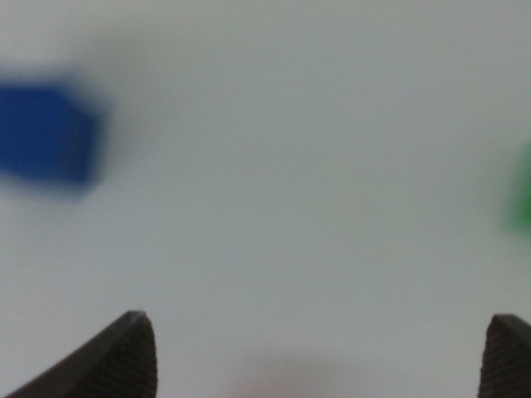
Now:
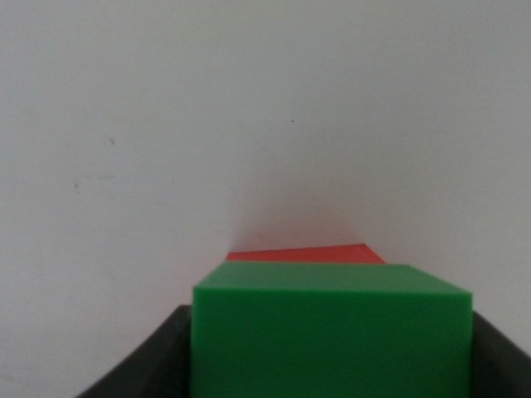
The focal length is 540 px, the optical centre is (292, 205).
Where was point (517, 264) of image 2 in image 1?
out of view
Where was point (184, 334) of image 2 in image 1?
on the gripper
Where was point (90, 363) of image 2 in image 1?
out of view
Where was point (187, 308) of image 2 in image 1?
on the gripper
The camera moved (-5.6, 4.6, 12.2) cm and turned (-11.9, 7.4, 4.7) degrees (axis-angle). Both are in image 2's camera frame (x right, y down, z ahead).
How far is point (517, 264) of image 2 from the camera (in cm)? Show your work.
In image 1: out of view, so can't triangulate
Estimated depth ≈ 20.1 cm
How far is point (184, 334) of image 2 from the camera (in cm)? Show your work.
In image 1: it moves with the camera, so can't triangulate
Estimated depth ≈ 10.4 cm
